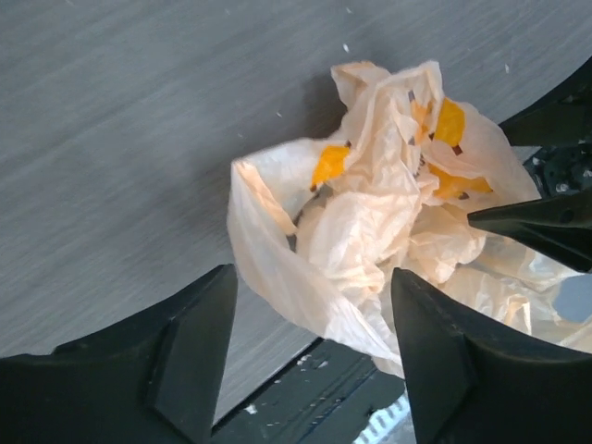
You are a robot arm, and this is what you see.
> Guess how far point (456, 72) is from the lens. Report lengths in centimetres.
36.5 cm
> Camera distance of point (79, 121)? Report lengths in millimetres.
256 mm
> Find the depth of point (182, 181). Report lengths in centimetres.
28.4 cm
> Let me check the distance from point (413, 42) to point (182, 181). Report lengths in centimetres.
23.2 cm
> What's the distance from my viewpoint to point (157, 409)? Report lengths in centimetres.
7.9 cm
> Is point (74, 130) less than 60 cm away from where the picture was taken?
Yes
